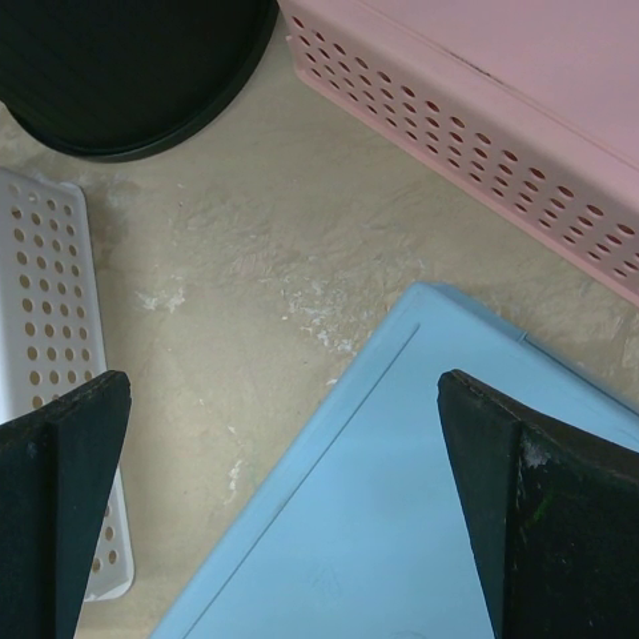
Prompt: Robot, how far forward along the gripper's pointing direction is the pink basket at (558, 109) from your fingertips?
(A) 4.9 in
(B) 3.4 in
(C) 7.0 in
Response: (A) 4.9 in

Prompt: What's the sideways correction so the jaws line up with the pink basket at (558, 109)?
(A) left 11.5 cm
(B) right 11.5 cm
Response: (B) right 11.5 cm

